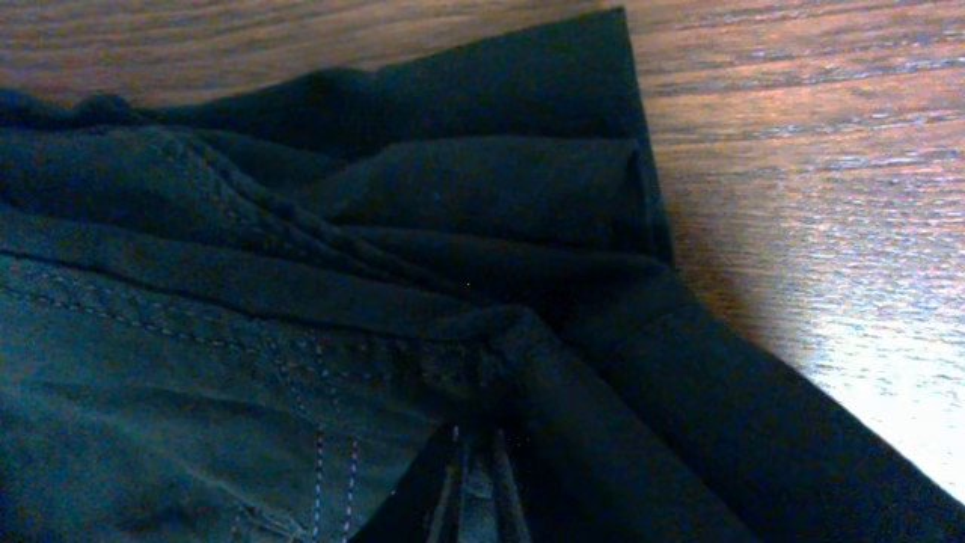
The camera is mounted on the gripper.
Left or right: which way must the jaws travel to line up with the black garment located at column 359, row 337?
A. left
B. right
A
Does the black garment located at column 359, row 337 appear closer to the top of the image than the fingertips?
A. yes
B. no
A
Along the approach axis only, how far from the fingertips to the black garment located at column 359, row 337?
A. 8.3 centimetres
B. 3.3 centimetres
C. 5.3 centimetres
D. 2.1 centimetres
D
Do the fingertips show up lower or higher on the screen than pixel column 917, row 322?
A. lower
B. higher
A
